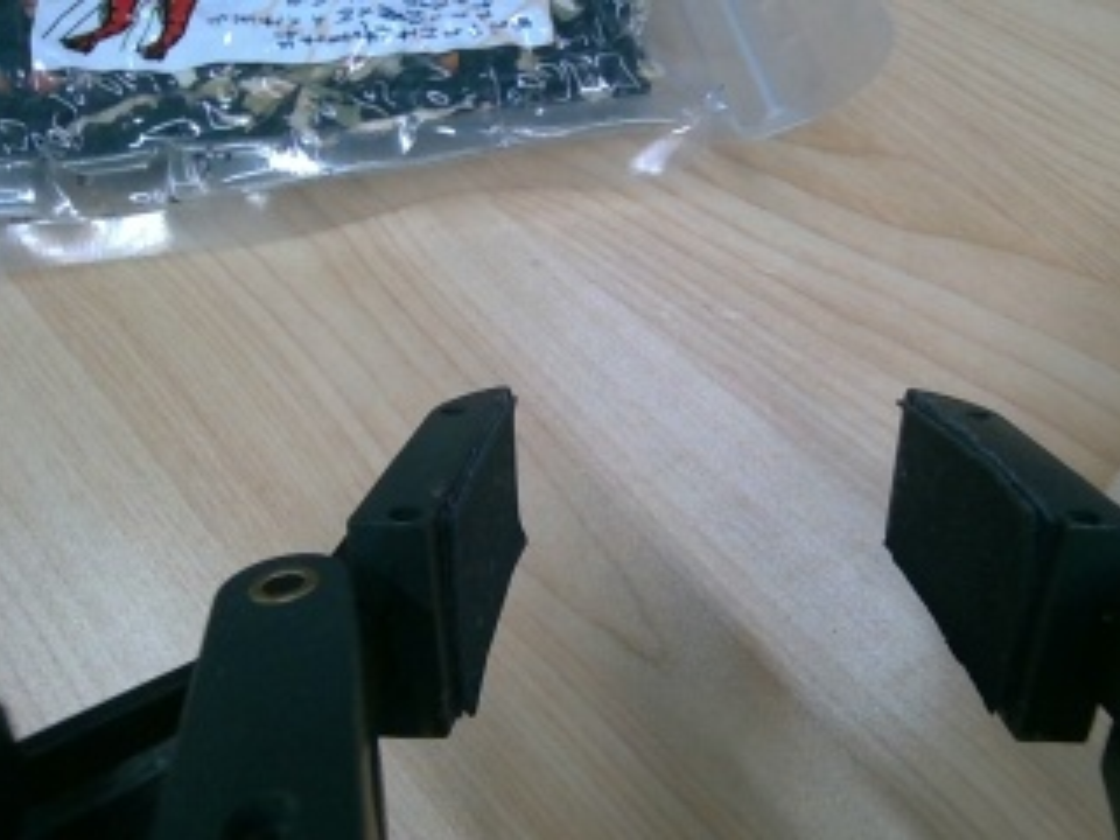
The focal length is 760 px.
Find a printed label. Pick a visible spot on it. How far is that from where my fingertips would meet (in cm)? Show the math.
Where the fingertips would meet: at (699, 464), depth ≈ 11.2 cm
Printed label: at (152, 36), depth ≈ 17.6 cm
Forward = object depth - fingertip depth = 17.6 - 11.2 = 6.4 cm
Right of the fingertips ≈ -12.2 cm
Down from the fingertips ≈ -9.6 cm
Distance = √(forward² + right² + down²) = √(6.4² + (-12.2)² + (-9.6)²) = 16.8 cm
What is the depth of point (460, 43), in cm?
18.2
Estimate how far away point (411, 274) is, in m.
0.168
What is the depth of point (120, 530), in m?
0.138
